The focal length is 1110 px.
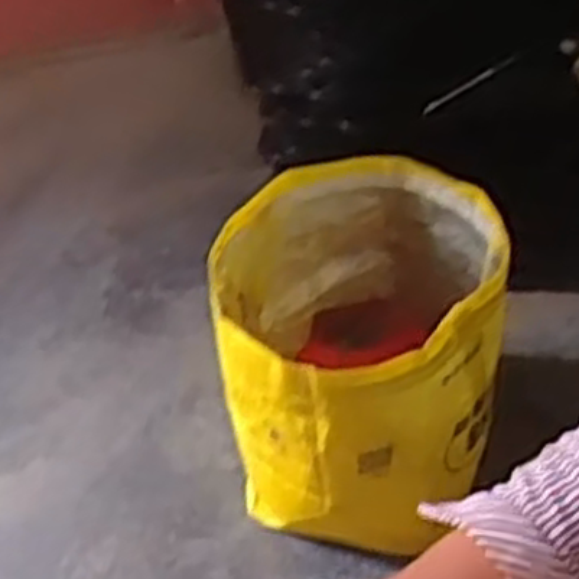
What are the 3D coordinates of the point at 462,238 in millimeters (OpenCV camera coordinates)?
(145, -41, 945)

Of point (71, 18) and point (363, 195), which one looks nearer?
point (363, 195)

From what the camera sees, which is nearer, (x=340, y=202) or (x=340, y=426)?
(x=340, y=426)

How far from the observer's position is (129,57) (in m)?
1.424

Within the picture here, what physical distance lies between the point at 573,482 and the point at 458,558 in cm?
5.9

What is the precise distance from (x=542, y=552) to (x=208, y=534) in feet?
2.030

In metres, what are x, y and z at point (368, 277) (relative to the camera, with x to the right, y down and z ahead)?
(0.074, -0.009, 1.044)

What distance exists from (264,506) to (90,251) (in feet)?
1.342

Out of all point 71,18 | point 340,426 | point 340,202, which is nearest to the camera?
point 340,426

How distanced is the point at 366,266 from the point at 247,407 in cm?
20.6

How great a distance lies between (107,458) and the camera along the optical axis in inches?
42.06

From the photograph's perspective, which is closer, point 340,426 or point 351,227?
point 340,426

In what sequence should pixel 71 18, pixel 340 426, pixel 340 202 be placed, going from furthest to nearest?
pixel 71 18 > pixel 340 202 > pixel 340 426

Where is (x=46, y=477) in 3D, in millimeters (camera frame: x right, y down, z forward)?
(-234, 181, 1055)

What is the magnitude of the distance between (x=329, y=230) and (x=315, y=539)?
27.7cm

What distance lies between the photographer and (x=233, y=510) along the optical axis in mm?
1032

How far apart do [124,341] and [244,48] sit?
31.5cm

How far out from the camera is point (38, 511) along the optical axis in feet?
3.389

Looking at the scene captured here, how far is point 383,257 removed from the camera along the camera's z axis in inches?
40.65

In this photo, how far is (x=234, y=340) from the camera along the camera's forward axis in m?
0.833

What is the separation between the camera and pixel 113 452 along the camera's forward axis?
1.072 m

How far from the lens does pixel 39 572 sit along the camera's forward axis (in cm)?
99.2

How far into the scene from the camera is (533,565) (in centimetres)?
43.5
